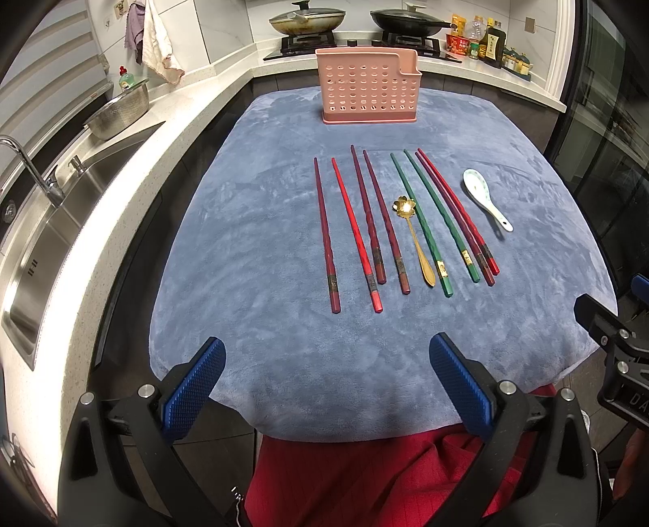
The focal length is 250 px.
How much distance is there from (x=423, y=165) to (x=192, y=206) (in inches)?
13.97

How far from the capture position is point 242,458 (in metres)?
0.60

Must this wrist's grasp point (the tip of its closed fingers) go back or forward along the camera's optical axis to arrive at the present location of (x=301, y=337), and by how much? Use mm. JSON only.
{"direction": "forward", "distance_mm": 92}

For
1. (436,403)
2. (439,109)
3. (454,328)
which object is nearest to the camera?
(436,403)

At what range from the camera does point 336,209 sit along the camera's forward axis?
0.30m

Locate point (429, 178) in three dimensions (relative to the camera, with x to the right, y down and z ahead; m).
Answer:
(0.149, -0.120, 0.319)

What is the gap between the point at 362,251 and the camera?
260 mm

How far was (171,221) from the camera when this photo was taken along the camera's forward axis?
37.4cm

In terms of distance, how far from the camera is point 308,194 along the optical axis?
1.040 feet

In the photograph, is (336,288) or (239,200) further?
(239,200)

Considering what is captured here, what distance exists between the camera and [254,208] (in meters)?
0.31

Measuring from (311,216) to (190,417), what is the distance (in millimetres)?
256

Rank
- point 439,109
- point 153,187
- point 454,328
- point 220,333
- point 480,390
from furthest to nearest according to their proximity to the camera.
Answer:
point 439,109 → point 153,187 → point 220,333 → point 454,328 → point 480,390

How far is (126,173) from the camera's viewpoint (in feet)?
1.02

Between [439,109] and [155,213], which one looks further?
[439,109]

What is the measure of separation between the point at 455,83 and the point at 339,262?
0.86 m

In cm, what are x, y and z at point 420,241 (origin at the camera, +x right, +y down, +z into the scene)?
(10.6, -2.4, 26.6)

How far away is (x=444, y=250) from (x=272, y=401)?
0.774ft

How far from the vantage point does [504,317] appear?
20.7 centimetres

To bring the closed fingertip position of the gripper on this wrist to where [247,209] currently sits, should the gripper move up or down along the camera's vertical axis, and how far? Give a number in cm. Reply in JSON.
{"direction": "up", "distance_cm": 10.6}

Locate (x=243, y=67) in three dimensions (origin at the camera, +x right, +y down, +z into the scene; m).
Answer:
(-0.285, -0.684, 0.640)

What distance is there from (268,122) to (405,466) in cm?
58.9

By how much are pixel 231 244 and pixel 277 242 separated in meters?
0.06

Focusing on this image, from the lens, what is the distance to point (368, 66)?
0.31m

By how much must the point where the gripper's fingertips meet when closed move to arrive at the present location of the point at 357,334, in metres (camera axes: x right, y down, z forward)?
(0.029, 0.030, 0.090)

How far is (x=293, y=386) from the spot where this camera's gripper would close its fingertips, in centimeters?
10.6

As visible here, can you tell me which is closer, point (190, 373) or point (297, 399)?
point (190, 373)
